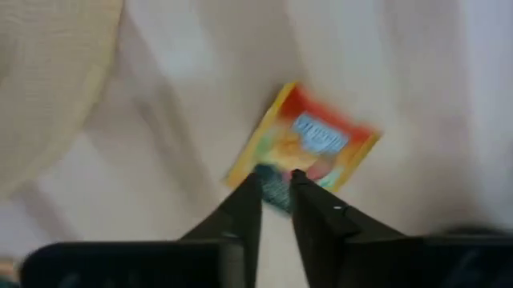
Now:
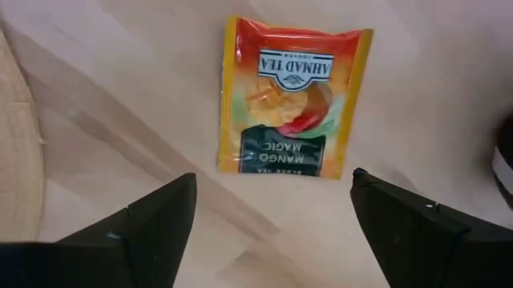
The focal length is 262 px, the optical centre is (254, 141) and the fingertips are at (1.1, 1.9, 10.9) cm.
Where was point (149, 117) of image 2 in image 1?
[192, 121]
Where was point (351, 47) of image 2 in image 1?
[363, 138]
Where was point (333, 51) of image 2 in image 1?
[350, 135]
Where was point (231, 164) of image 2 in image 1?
[234, 182]
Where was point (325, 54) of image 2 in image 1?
[345, 135]
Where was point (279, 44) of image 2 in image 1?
[315, 114]
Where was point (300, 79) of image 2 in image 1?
[320, 144]
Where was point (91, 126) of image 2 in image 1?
[143, 107]
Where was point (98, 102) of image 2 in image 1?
[160, 93]
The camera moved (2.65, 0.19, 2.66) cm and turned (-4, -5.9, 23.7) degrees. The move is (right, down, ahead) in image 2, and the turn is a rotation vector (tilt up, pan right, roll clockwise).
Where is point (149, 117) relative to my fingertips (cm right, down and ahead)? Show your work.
Same point in image 1: (192, 121)
Lens distortion: small
With the camera's turn undone = (192, 121) rotated by (4, 5.9, -23.7) degrees = (213, 124)
Disparity in x = 213 - 149 = 64 px
Pixels from centre = 213 - 254 = -41 px
Depth = (focal length * move right - pixels from centre * move ahead) / disparity = (262 * 2.65 - (-41) * 2.66) / 64 = (694.3 - (-109.06)) / 64 = 803.36 / 64 = 12.6 cm
Right of the camera = (x - centre x) * depth / focal length = (149 - 254) * 12.6 / 262 = -5.0 cm
Down from the camera = (y - centre y) * depth / focal length = (117 - 141) * 12.6 / 262 = -1.2 cm
From the fingertips = (right, down, depth) - fingertips = (-5.0, -1.2, 12.6) - (1.1, 1.9, 10.9) = (-6.1, -3.1, 1.7) cm
Between the fingers? no
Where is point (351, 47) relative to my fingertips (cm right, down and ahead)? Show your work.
Same point in image 1: (363, 138)
Lens distortion: small
With the camera's turn undone = (363, 138) rotated by (4, 5.9, -23.7) degrees = (382, 68)
Disparity in x = 382 - 351 = 31 px
Pixels from centre = 382 - 254 = 128 px
Depth = (focal length * move right - pixels from centre * move ahead) / disparity = (262 * 2.65 - 128 * 2.66) / 31 = (694.3 - 340.48) / 31 = 353.82 / 31 = 11.4 cm
Right of the camera = (x - centre x) * depth / focal length = (351 - 254) * 11.4 / 262 = 4.2 cm
Down from the camera = (y - centre y) * depth / focal length = (47 - 141) * 11.4 / 262 = -4.1 cm
From the fingertips = (right, down, depth) - fingertips = (4.2, -4.1, 11.4) - (1.1, 1.9, 10.9) = (3.1, -6.0, 0.5) cm
Between the fingers? no
